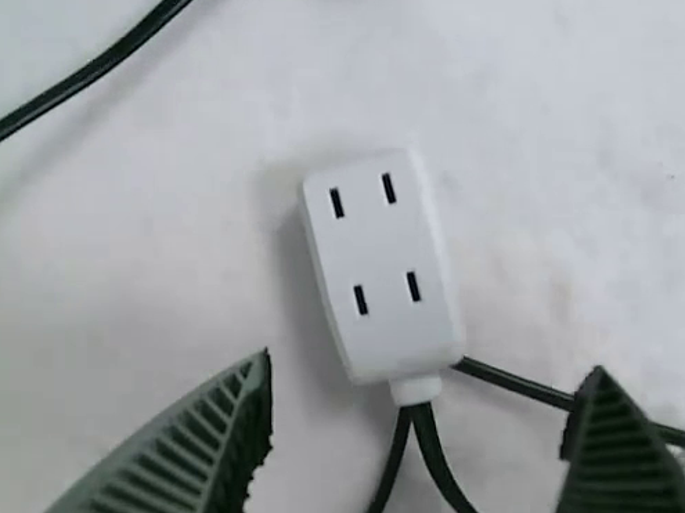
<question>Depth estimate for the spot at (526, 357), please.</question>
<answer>Approximately 164 mm.</answer>
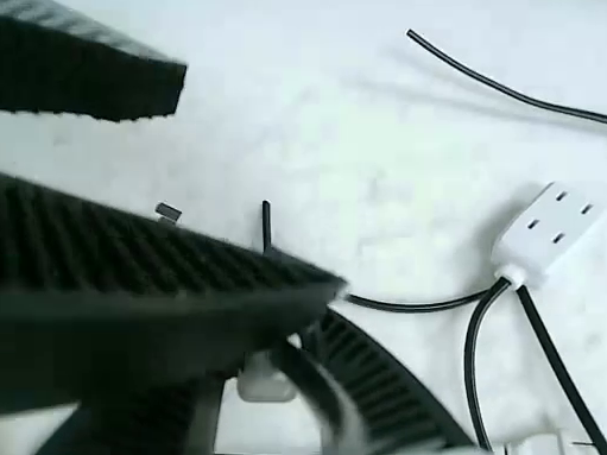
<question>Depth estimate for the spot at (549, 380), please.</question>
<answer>Approximately 227 mm.</answer>
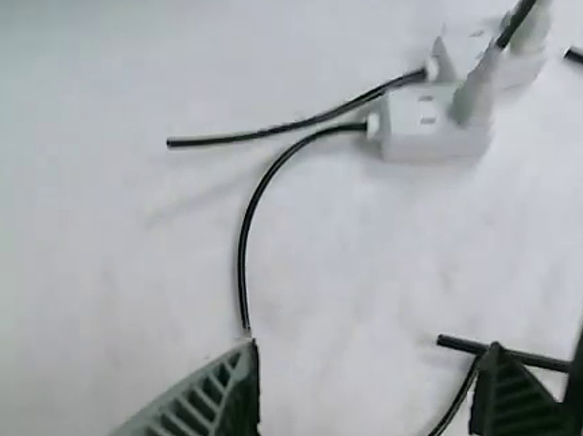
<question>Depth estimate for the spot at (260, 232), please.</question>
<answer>Approximately 269 mm.</answer>
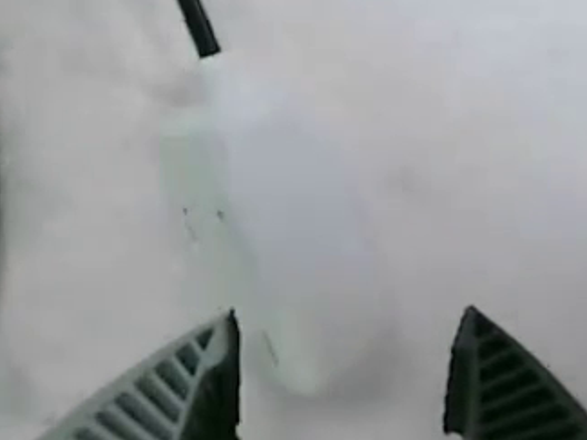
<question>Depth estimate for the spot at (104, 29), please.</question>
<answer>Approximately 146 mm.</answer>
